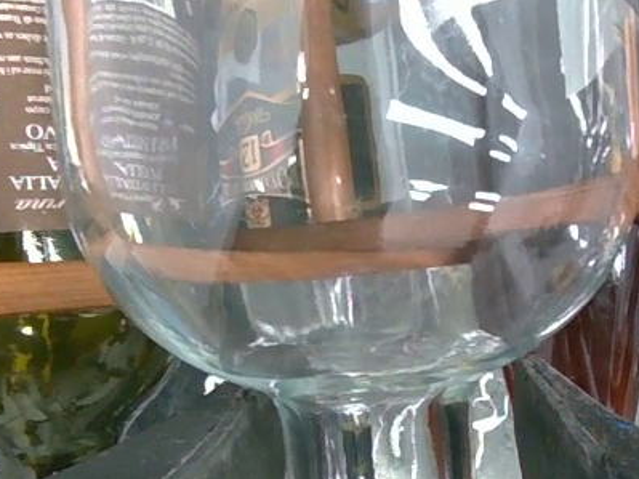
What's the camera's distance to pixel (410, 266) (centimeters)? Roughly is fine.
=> Maybe 9 cm.
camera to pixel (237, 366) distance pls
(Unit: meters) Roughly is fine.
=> I'd say 0.10 m.
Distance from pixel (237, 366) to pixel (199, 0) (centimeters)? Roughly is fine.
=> Estimated: 5 cm.
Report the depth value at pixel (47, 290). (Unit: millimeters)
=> 122 mm from the camera.
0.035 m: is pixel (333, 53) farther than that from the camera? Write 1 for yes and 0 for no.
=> 1
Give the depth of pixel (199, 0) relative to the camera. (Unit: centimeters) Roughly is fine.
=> I'd say 9 cm.
